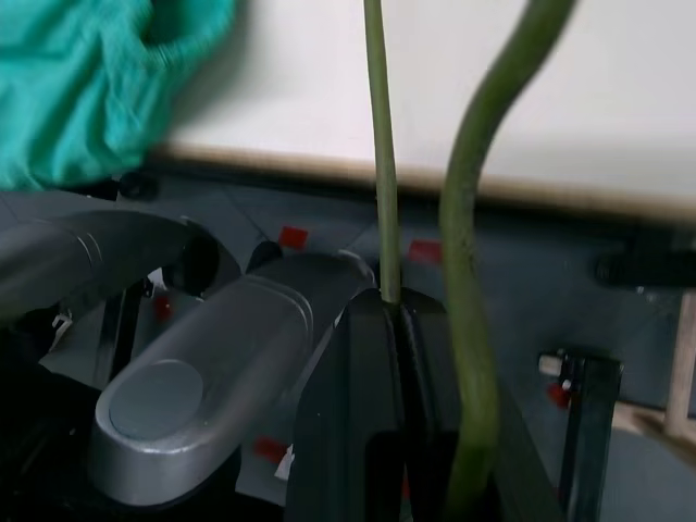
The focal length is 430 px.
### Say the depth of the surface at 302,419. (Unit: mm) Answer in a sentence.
It's roughly 65 millimeters from the lens.

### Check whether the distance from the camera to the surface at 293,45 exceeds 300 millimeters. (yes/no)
No.

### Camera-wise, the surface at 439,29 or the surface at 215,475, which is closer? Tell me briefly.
The surface at 439,29, I think.

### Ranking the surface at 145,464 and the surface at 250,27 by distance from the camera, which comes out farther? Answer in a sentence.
The surface at 145,464 is deeper.

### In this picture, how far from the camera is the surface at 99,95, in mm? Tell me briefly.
About 133 millimeters from the camera.

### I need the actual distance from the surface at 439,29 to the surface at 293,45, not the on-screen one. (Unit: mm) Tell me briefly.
Approximately 46 millimeters.

